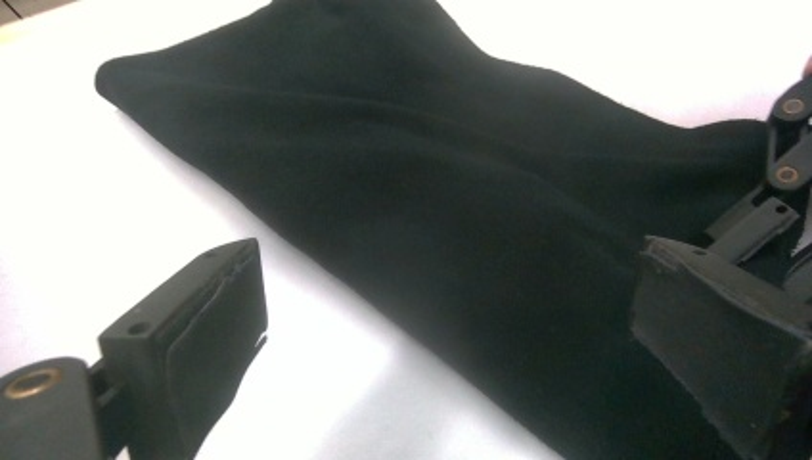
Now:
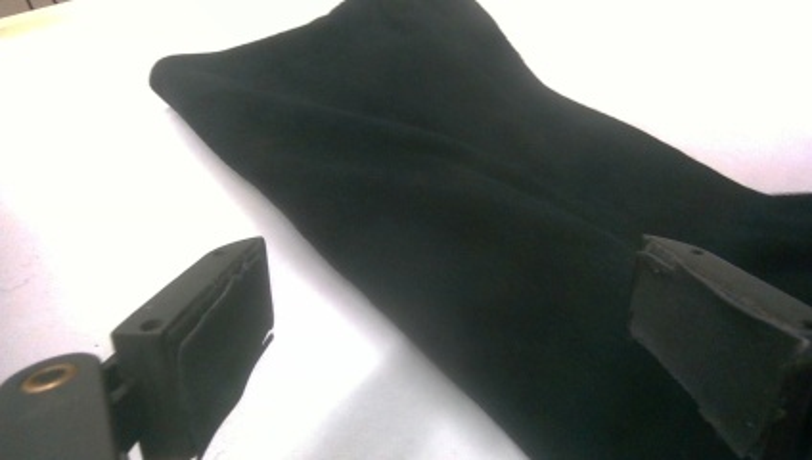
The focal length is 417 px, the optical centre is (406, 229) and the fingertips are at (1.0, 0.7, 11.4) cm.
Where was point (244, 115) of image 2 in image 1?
[194, 109]
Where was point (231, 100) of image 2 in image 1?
[179, 95]
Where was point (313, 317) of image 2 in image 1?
[308, 318]
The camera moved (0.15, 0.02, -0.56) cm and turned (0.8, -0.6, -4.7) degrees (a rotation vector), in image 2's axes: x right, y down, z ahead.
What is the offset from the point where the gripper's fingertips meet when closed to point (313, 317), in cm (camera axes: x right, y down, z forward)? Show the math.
Same point in image 1: (308, 318)
Lens distortion: small
Without the rotation = (308, 318) rotated by (-0.8, 0.6, 4.7) degrees = (305, 316)
Shift in x = 305 - 313 = -8 px, too small to triangulate
Depth ≈ 16.3 cm
Right of the camera = (x - centre x) * depth / focal length = (313 - 406) * 16.3 / 417 = -3.6 cm
Down from the camera = (y - centre y) * depth / focal length = (317 - 229) * 16.3 / 417 = 3.4 cm
Offset = (right, down, depth) - fingertips = (-3.6, 3.4, 16.3) - (1.0, 0.7, 11.4) = (-4.6, 2.7, 4.9) cm
Would the fingertips close on that exact spot? no
